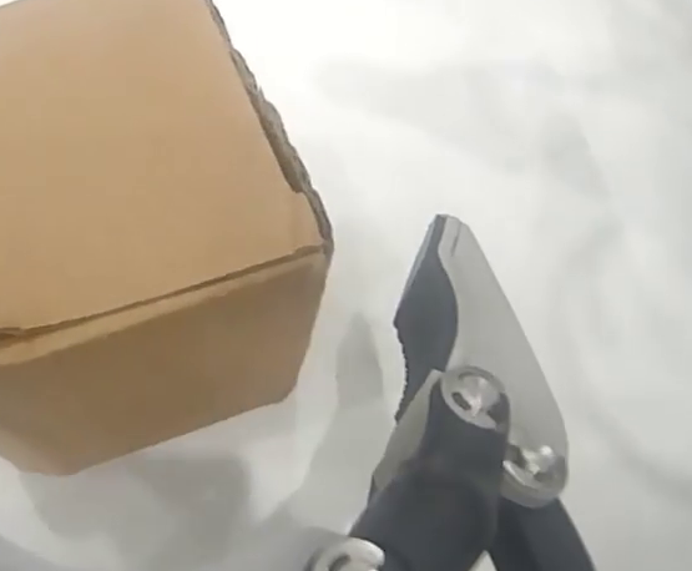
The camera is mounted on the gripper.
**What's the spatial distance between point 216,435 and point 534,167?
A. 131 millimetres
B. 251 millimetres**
A

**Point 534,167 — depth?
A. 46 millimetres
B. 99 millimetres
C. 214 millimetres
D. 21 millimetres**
C

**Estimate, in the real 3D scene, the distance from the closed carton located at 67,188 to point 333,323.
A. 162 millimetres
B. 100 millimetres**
B

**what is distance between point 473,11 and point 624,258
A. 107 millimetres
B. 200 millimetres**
A

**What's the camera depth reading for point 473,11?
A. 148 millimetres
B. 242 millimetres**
B

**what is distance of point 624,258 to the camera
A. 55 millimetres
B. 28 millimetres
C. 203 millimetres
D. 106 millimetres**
C

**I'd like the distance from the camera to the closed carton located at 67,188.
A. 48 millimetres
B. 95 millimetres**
B

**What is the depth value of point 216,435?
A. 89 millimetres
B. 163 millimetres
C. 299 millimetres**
B

